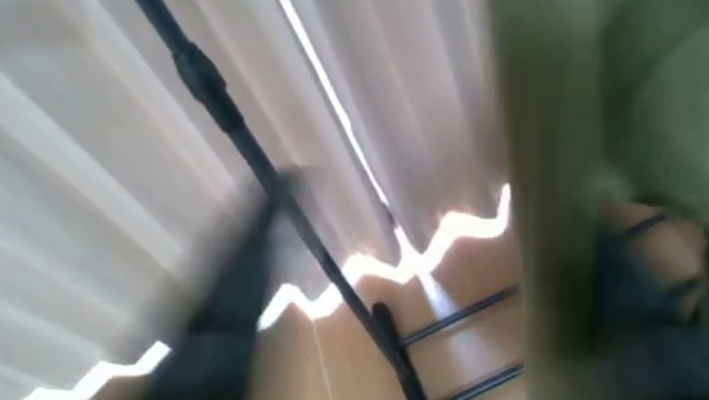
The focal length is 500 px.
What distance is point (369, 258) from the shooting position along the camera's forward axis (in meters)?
1.108

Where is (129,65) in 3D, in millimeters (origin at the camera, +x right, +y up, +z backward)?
(-294, 177, -665)

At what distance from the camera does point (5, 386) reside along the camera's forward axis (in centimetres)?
109.8

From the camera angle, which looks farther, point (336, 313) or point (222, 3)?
point (336, 313)

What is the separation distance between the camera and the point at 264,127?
79.8 centimetres

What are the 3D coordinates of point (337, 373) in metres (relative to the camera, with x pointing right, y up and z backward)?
(-0.035, -0.378, -1.090)

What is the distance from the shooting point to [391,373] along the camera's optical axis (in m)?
1.047

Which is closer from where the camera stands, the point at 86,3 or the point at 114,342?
the point at 86,3

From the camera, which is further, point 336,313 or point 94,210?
point 336,313

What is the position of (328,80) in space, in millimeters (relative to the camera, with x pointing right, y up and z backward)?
(-38, 183, -764)

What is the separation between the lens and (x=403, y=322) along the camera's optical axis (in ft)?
3.643

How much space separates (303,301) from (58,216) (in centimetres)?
55.0

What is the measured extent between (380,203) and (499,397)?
1.464 ft

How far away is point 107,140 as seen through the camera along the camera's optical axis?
29.15 inches

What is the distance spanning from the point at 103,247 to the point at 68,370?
0.414m

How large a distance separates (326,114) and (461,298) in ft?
1.801

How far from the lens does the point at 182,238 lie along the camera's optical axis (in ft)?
3.010

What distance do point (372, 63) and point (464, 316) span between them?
599 mm

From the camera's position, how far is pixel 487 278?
111.9 cm

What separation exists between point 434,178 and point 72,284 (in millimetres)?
702

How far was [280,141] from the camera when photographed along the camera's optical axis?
82.4 centimetres
